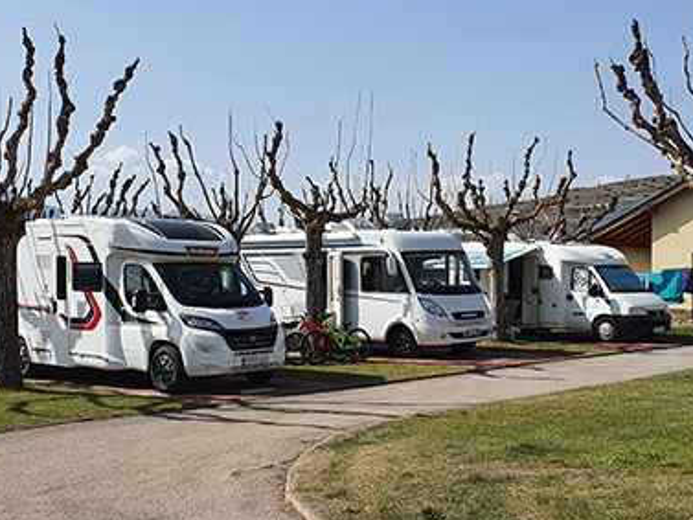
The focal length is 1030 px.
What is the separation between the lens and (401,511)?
7104mm

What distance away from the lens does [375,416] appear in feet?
40.5

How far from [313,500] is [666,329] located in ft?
61.0

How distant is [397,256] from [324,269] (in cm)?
205

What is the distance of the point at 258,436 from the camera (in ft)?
36.1

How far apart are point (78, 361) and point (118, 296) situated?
4.74ft

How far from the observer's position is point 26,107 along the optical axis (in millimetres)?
15660

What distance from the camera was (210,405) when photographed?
13826 mm

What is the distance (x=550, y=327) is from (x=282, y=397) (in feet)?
43.4

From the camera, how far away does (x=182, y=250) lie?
15.6m

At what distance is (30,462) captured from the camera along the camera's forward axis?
31.8 feet

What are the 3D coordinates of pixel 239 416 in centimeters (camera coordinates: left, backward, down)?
(131, -1267, 192)

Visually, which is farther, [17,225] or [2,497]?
[17,225]

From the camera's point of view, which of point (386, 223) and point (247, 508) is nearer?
point (247, 508)

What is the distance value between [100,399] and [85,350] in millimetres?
2076

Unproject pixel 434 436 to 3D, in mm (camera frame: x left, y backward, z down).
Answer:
(-888, -10285, 1776)

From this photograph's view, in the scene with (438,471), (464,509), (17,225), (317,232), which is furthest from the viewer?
(317,232)

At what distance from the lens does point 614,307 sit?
24169 millimetres

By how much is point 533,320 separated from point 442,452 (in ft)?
57.7

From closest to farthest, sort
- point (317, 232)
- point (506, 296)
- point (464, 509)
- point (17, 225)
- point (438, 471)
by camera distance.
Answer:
point (464, 509) → point (438, 471) → point (17, 225) → point (317, 232) → point (506, 296)

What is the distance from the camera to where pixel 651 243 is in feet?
110

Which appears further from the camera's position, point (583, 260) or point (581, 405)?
point (583, 260)

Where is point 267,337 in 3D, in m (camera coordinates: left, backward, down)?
(1.19, -15.61, 1.17)
